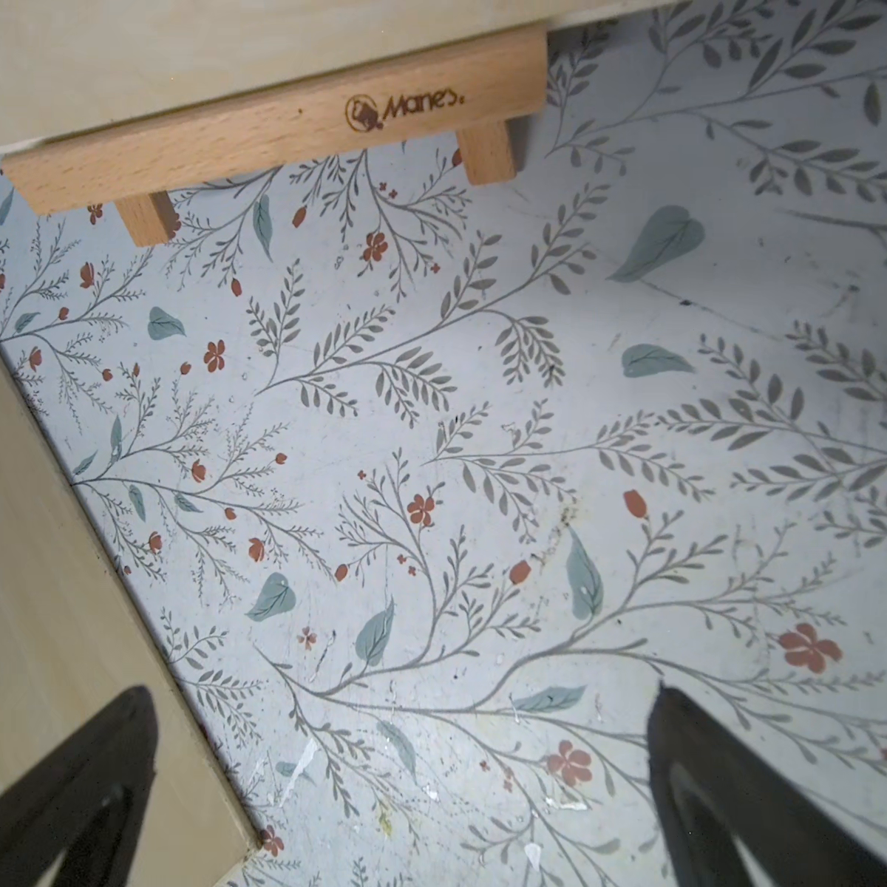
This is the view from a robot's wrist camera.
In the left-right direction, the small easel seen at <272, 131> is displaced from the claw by 1.8 in to the left.
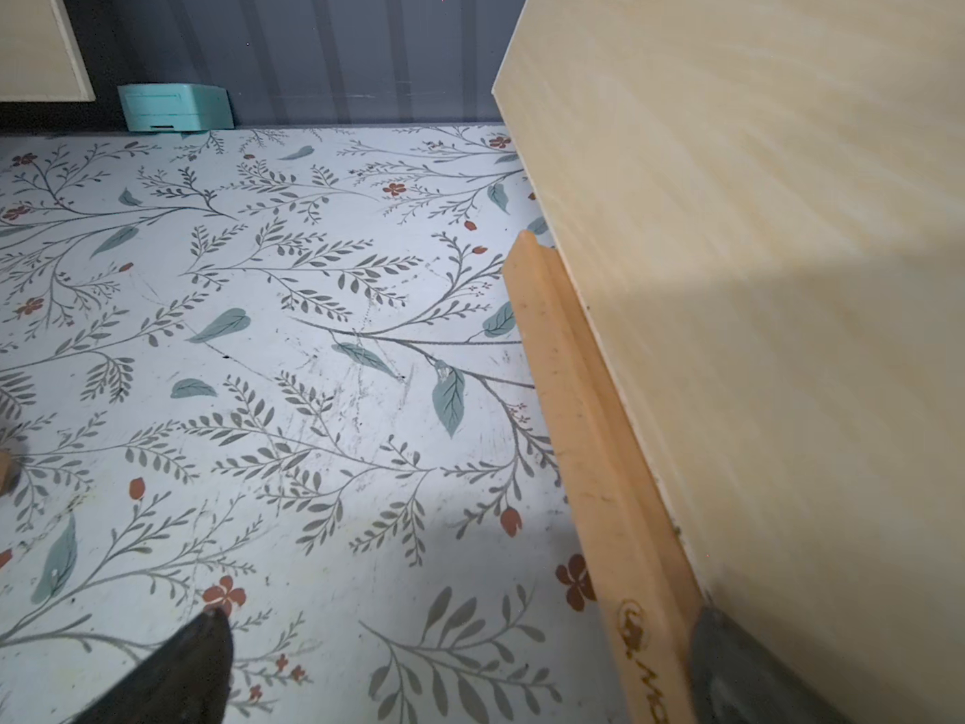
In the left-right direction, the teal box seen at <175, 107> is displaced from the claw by 8.9 in to the left.
